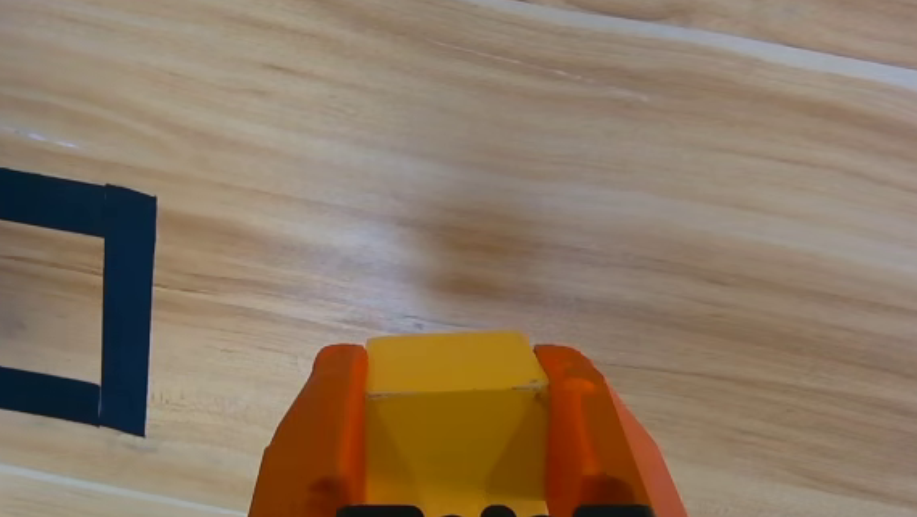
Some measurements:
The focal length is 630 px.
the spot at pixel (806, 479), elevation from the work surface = 0.0 inches
